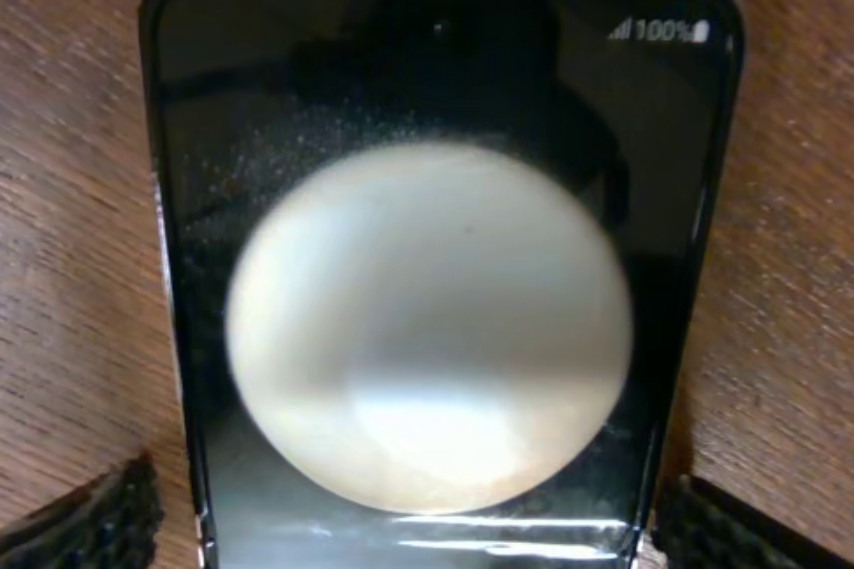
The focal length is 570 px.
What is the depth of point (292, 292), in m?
0.08
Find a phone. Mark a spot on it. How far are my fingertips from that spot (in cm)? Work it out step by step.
Where the fingertips would meet: at (415, 503), depth: about 9.5 cm
Phone: at (578, 78), depth: about 7.1 cm
Ahead = object depth - fingertip depth = 7.1 - 9.5 = -2.4 cm
Right of the fingertips: about 2.1 cm
Down from the fingertips: about -6.1 cm
Straight-line distance = sqrt(ahead^2 + right^2 + down^2) = sqrt((-2.4)^2 + 2.1^2 + (-6.1)^2) = 6.9 cm
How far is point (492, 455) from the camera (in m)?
0.09
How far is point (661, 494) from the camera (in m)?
0.10
